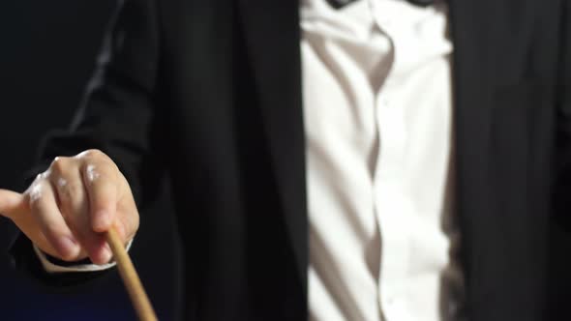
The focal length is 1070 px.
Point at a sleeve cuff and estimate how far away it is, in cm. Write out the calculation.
Location: (72, 268)
Opposite edges: (42, 264), (128, 250)
Span in pixels = √((128 - 42)² + (264 - 250)²) = 87 px
True span ≈ 7.5 cm
Depth = focal length × true span / span in pixels = 1070 × 7.5 / 87 = 92.2 cm
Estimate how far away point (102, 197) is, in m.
0.79
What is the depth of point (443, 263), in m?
1.08
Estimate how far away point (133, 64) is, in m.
1.07
